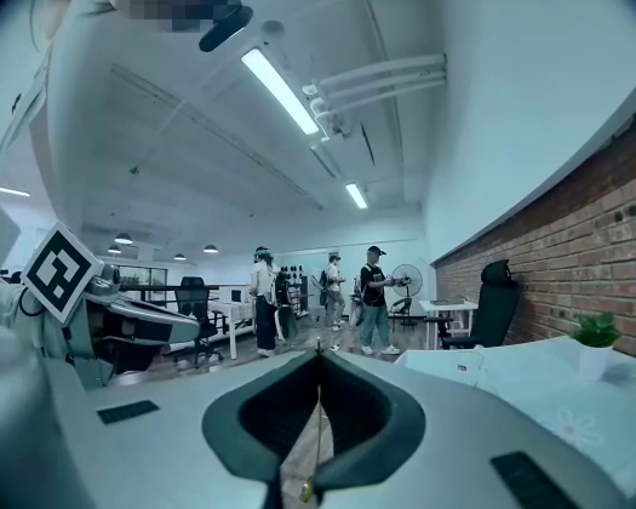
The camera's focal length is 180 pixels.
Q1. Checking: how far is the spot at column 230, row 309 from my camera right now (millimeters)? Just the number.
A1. 2307

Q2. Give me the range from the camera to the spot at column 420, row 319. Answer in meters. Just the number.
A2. 3.789

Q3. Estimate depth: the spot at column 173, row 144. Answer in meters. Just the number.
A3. 2.337

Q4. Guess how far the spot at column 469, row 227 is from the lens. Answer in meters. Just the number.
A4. 1.395

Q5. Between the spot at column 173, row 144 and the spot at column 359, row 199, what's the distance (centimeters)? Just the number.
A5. 362.0

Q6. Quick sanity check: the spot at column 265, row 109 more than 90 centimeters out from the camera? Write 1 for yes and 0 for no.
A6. 1

